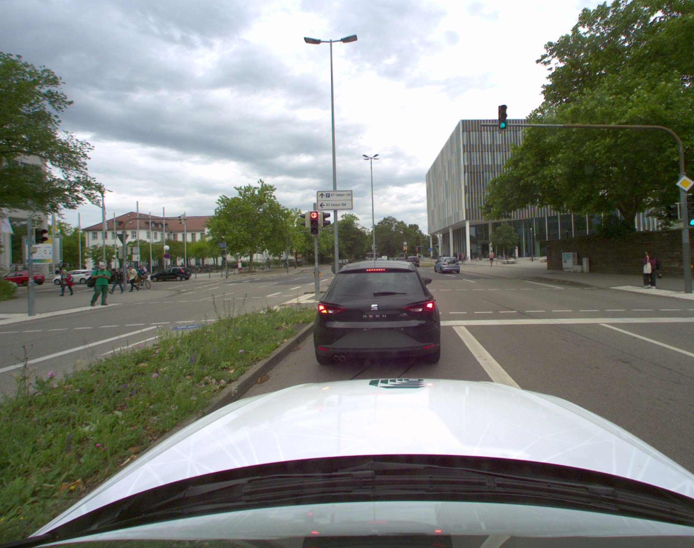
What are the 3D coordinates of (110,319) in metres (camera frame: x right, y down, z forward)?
(-7.28, 1.35, 11.68)

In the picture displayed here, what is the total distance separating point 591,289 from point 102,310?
1971cm

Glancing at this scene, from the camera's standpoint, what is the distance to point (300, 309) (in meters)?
8.83

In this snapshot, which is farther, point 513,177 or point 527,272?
point 527,272

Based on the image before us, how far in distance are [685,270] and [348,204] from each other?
16076mm

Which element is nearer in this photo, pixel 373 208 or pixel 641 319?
pixel 641 319

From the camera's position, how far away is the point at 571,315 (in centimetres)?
737

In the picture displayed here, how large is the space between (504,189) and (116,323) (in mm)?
19811

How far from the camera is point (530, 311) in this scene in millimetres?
7977

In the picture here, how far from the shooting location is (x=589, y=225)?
52791 mm

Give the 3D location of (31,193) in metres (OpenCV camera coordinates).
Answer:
(-20.76, -5.43, 25.05)

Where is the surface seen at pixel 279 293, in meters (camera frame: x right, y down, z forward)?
(-3.19, 0.89, 17.16)

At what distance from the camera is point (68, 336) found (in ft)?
28.9

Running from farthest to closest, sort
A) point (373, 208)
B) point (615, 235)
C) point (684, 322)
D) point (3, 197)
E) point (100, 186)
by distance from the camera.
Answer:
point (373, 208), point (100, 186), point (3, 197), point (615, 235), point (684, 322)

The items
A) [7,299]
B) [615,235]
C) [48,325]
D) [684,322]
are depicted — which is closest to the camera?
[684,322]

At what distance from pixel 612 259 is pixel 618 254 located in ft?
2.00

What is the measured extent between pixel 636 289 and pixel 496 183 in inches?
404

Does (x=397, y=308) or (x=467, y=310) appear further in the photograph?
(x=467, y=310)

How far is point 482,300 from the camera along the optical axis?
10.6 metres

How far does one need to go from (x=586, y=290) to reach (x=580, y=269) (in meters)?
9.43

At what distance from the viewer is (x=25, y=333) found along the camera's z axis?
33.2 feet

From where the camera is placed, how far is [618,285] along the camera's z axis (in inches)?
527

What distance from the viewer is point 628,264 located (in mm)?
16563
